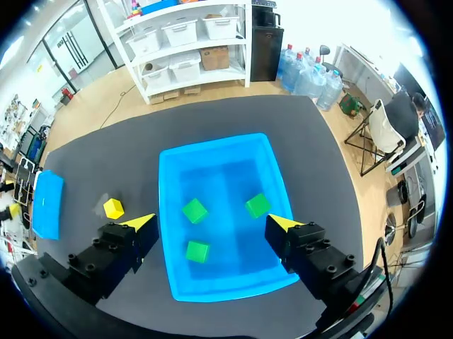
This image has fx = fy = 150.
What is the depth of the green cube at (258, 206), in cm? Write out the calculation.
True size ≈ 2.9 cm
Endpoints: (252, 197), (263, 214)
Apparent size = √((263 − 252)² + (214 − 197)²) = 20 px
Distance = focal length × true size / apparent size = 150 × 2.9 / 20 = 21.8 cm
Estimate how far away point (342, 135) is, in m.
1.035
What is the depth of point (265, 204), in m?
0.209
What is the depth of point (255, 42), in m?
0.999
